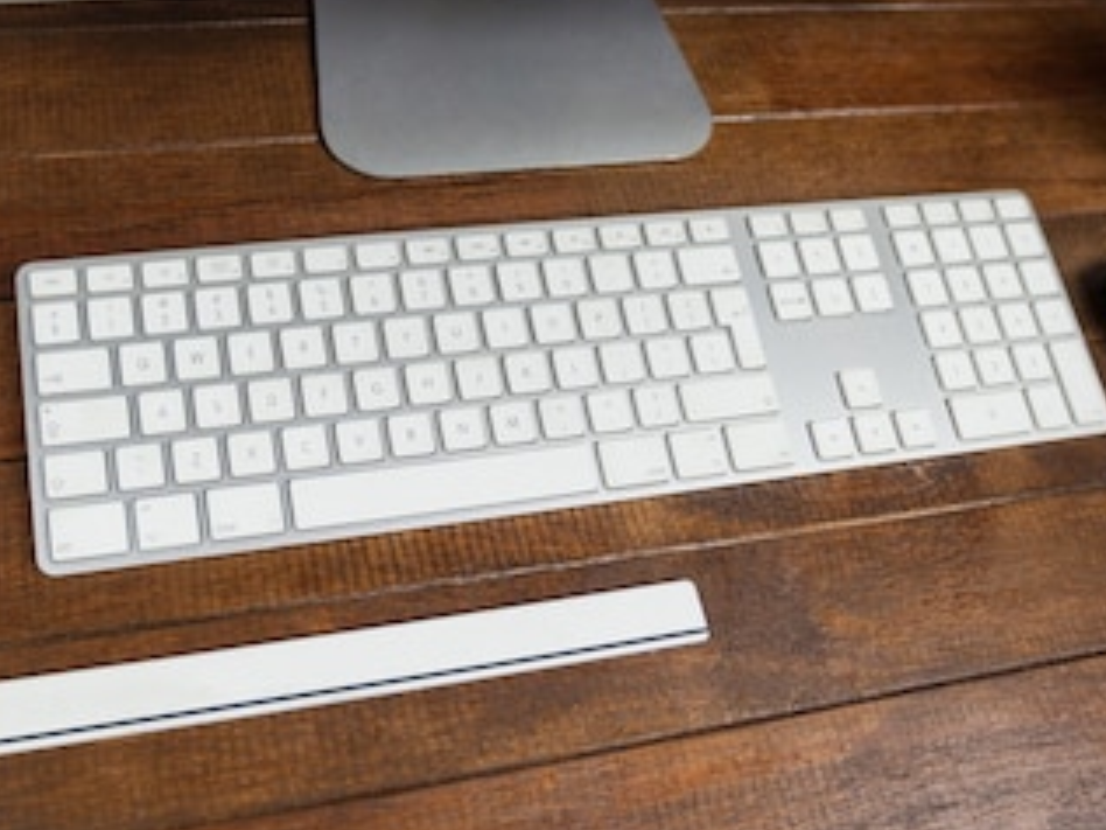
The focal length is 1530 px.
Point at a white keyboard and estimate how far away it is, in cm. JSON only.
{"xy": [533, 372], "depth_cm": 57.4}
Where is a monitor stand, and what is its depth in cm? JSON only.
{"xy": [502, 78], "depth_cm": 64.7}
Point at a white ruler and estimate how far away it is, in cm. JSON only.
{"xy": [225, 681], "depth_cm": 52.1}
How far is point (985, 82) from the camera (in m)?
0.709
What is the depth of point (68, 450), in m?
0.536
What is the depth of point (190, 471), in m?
0.537
